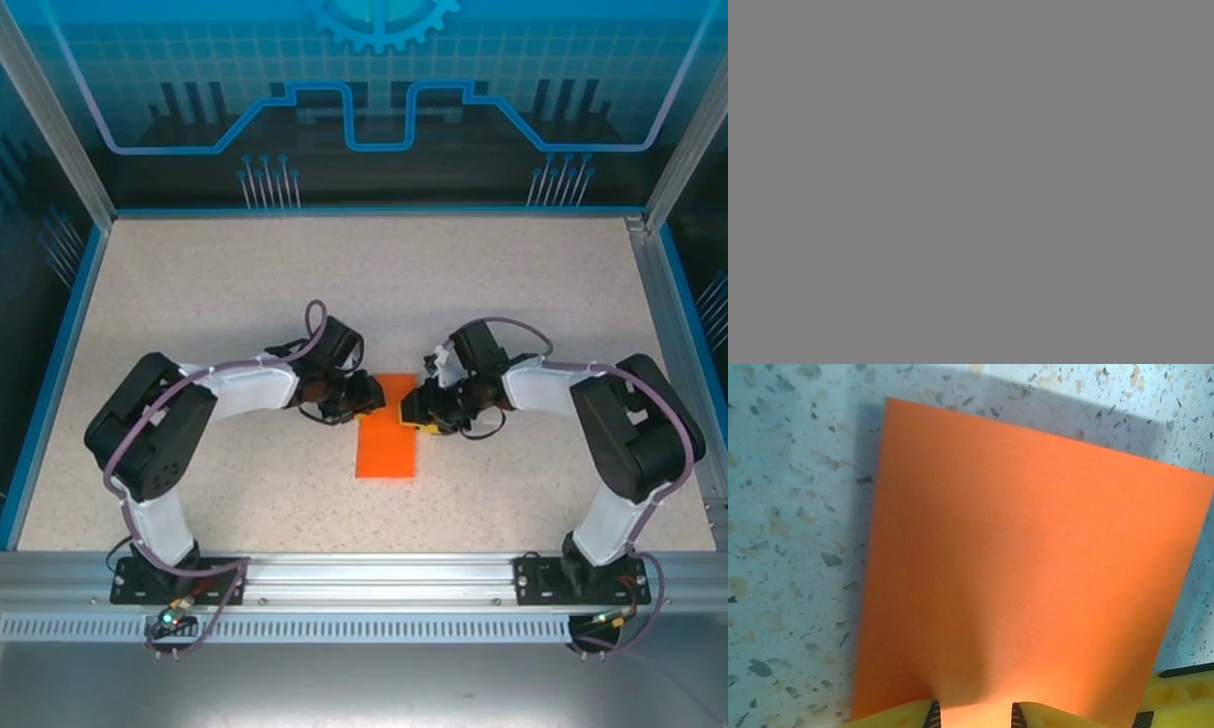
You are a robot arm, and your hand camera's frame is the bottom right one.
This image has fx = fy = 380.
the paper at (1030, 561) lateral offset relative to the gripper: 1.3 centimetres right.
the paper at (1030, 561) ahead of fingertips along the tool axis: 1.9 centimetres.
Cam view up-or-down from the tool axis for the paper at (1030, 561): Up.
